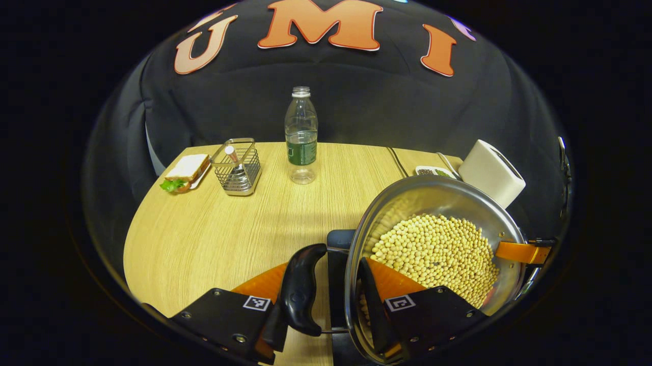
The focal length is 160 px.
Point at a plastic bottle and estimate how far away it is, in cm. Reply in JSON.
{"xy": [302, 115], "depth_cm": 22.8}
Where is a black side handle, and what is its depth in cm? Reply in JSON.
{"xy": [297, 294], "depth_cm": 7.7}
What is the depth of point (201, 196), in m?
0.28
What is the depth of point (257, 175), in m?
0.33
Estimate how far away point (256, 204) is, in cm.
28.6
